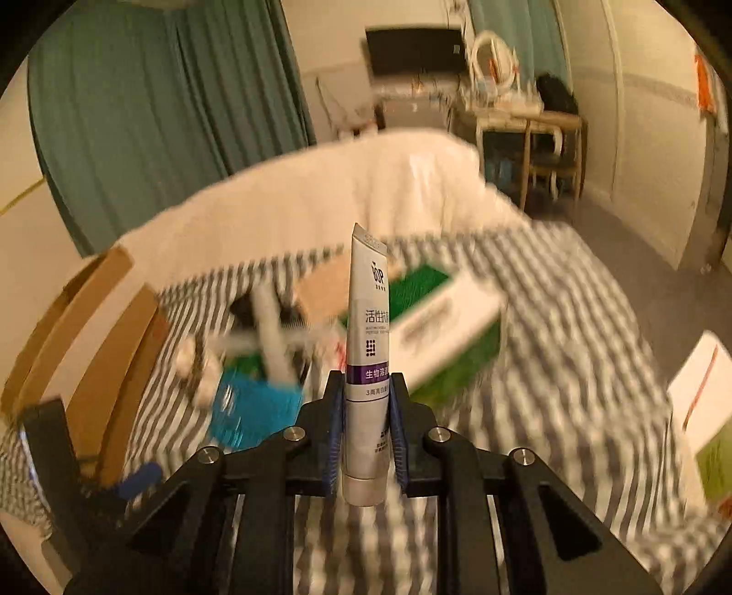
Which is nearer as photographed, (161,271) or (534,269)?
(534,269)

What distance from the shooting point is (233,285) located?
1.179ft

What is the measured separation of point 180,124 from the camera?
1.432m

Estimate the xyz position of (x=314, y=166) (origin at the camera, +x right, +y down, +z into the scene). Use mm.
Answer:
(-101, -276, 501)

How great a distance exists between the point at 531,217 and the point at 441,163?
1.551 meters

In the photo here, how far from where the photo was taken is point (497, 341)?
169 mm

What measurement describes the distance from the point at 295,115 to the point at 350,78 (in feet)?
1.693

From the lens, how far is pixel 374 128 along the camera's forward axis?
61.34 inches

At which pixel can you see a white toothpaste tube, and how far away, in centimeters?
(368,321), 10.0 centimeters

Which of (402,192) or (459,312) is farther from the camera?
(402,192)

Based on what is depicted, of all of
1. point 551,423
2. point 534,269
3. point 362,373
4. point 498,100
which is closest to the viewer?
point 362,373

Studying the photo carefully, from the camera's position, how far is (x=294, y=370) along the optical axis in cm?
23.6

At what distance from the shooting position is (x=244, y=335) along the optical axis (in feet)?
0.873

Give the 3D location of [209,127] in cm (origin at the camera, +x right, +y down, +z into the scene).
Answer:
(-130.3, -149.5, 173.2)

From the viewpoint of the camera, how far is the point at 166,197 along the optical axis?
136.7 cm

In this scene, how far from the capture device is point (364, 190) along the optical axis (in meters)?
0.443

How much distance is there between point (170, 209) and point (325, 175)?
1.605 feet

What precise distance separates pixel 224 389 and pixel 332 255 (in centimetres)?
20.5
